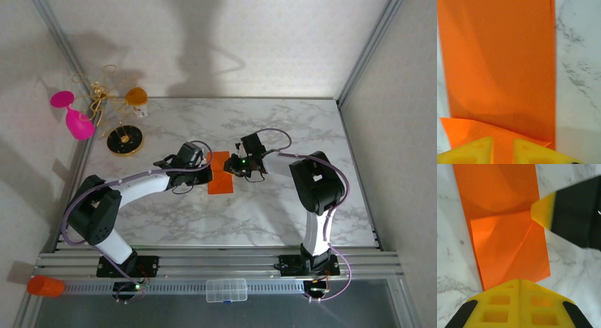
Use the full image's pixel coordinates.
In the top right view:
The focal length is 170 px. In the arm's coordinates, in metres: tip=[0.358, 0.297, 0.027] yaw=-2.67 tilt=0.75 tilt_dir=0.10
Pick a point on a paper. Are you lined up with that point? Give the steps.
Paper: at (498, 64)
Going straight down, the gripper lands at: (517, 137)
Error right in the picture ≈ -0.014 m
Error up in the picture ≈ 0.044 m
Picture right, in the arm's axes = (cos(yaw), sin(yaw)) = (cos(-2.67), sin(-2.67)) = (-0.891, -0.454)
Picture up, in the arm's axes = (-sin(yaw), cos(yaw)) = (0.454, -0.891)
Move = error right × picture right + error up × picture up = -0.014 × (-0.891, -0.454) + 0.044 × (0.454, -0.891) = (0.032, -0.033) m
New position = tip + move = (0.358, 0.297) + (0.032, -0.033) = (0.390, 0.264) m
Length of the move = √(0.032² + (-0.033)²) = 0.046 m
Lined up (within 0.02 m)? 0.046 ≥ 0.02, so no
